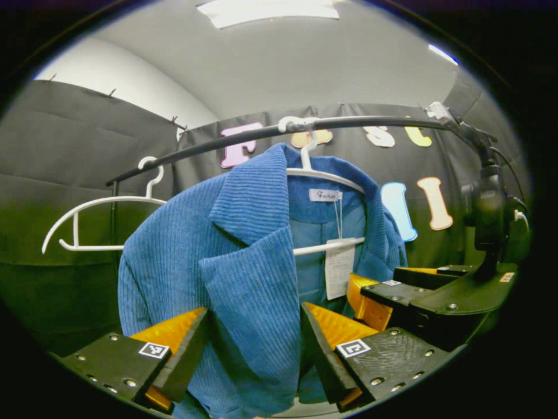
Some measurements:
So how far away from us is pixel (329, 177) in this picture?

Depth: 23.4 cm.

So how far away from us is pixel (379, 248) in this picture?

Depth: 22.8 cm.

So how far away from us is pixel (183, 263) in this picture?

Depth: 12.8 cm.

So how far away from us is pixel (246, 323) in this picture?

Depth: 11.9 cm.

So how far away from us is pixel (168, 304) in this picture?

Depth: 11.4 cm.

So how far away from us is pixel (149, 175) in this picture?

Depth: 88.9 cm.

